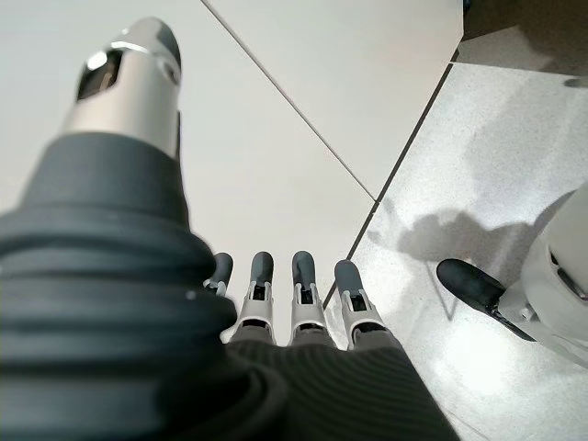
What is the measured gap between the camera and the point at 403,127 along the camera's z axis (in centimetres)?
60.5

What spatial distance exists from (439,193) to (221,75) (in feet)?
1.900

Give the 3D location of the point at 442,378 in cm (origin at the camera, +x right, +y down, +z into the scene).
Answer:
(32.2, 33.9, 56.7)

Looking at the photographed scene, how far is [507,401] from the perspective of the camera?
52.6 cm

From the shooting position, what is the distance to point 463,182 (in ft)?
2.101

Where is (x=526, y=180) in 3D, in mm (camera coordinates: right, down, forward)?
(505, -45, 592)

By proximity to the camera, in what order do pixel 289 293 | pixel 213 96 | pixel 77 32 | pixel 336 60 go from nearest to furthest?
pixel 77 32, pixel 213 96, pixel 336 60, pixel 289 293

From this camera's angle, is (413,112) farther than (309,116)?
Yes

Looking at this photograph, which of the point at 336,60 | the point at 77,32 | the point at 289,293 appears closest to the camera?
the point at 77,32

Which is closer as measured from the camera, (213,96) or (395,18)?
(213,96)

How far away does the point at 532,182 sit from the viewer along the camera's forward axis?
587 millimetres

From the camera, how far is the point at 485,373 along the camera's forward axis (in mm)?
549

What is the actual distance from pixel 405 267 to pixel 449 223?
133mm

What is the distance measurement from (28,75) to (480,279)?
705mm

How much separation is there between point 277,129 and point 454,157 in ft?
1.695

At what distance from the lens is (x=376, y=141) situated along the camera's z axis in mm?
540

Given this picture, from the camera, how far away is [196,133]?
0.876 feet

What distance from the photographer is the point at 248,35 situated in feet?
0.884

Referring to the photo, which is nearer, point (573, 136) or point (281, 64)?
point (281, 64)

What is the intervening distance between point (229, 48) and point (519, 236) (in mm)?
639

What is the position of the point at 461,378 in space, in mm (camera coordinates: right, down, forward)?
(352, 330, 556)

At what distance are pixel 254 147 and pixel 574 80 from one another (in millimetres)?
719

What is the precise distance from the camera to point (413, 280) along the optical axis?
0.630 meters
